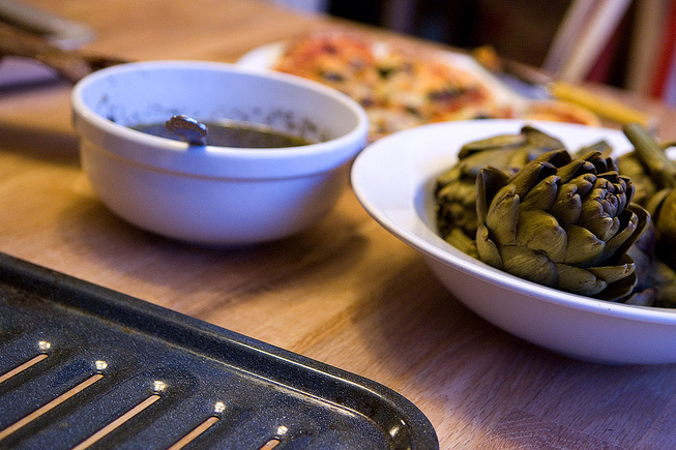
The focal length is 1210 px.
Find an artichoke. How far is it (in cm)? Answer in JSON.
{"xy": [561, 223], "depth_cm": 60.5}
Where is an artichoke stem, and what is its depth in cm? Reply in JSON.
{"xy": [652, 155], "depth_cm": 71.6}
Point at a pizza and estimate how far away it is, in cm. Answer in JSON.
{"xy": [410, 83], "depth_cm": 104.2}
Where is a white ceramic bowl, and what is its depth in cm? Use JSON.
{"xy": [212, 171], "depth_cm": 66.2}
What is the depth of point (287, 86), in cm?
79.1
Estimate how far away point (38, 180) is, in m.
0.77
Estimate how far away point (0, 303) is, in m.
0.63
